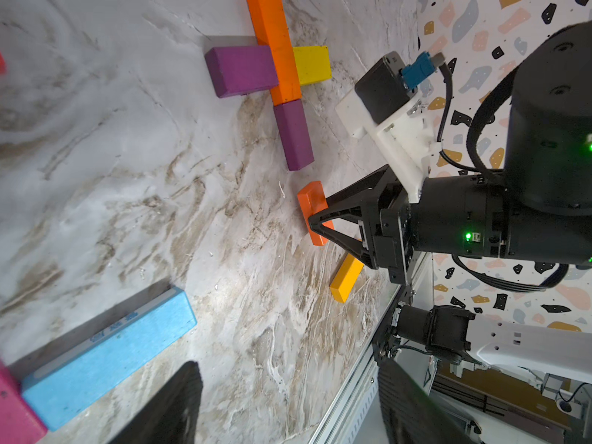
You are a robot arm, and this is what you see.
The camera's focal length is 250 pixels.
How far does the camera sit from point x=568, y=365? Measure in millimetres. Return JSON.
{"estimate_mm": 316}
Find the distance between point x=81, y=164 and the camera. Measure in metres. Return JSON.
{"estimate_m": 0.137}
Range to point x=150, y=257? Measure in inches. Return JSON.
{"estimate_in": 6.5}
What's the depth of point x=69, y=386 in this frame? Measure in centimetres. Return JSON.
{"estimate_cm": 12.5}
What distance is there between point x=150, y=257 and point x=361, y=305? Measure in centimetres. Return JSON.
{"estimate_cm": 34.0}
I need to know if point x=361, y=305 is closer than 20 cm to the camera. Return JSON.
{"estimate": false}
